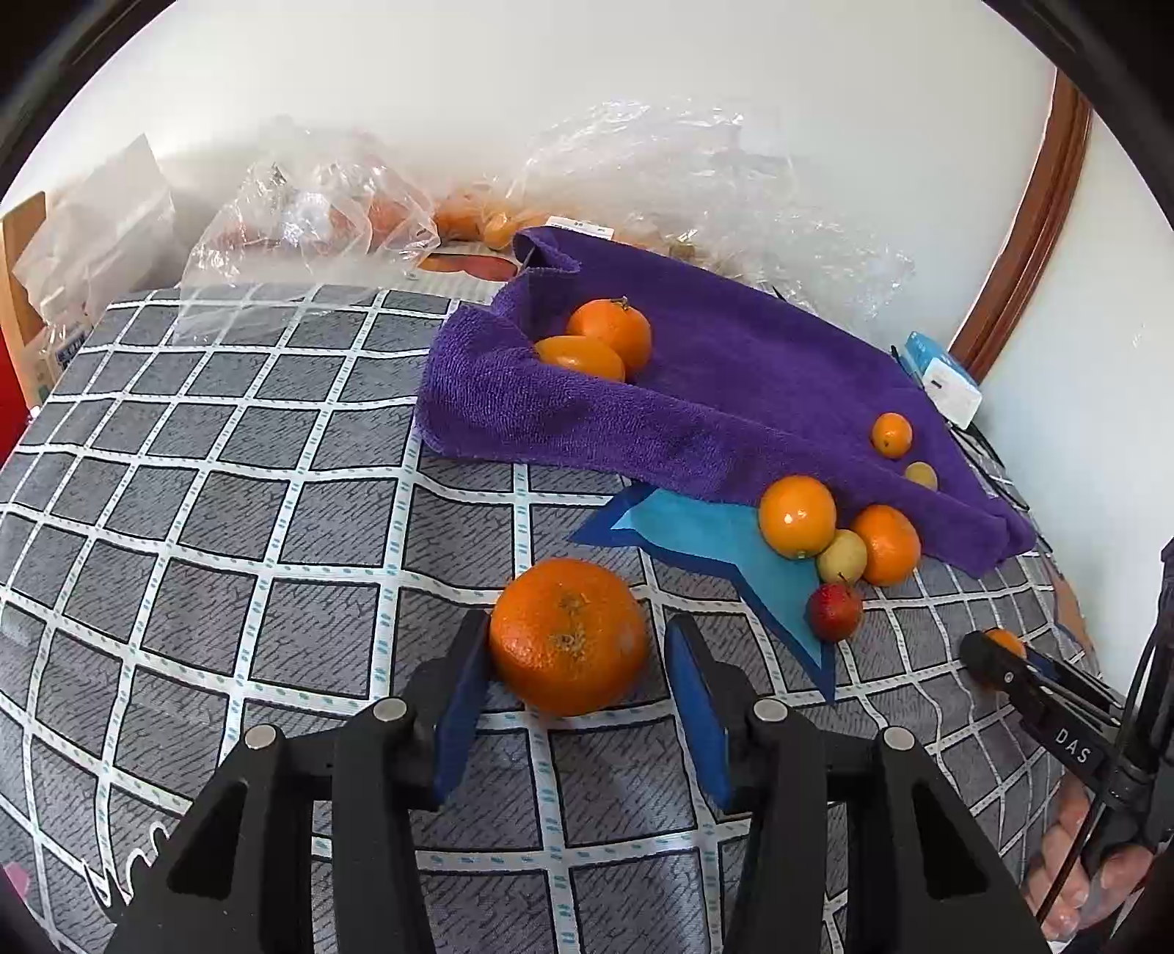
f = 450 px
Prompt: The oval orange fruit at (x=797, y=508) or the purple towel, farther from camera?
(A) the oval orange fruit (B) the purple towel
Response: B

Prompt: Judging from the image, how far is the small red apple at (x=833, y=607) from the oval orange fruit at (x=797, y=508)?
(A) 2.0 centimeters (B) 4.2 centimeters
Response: B

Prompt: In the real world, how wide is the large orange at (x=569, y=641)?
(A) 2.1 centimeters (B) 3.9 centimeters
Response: B

